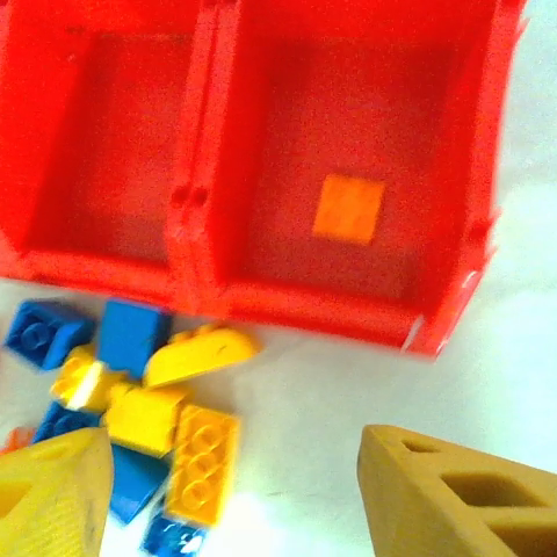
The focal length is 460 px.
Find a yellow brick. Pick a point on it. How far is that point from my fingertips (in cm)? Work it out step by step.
Where the fingertips would meet: pixel (233, 452), depth ~ 9.3 cm
Yellow brick: pixel (203, 458), depth ~ 25.7 cm
Ahead = object depth - fingertip depth = 25.7 - 9.3 = 16.4 cm
Right of the fingertips ~ -1.4 cm
Down from the fingertips ~ 6.6 cm
Total distance = sqrt(ahead**2 + right**2 + down**2) = sqrt(16.4**2 + (-1.4)**2 + 6.6**2) = 17.7 cm
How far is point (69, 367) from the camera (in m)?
0.270
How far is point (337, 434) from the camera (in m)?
0.260
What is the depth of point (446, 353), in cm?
24.6
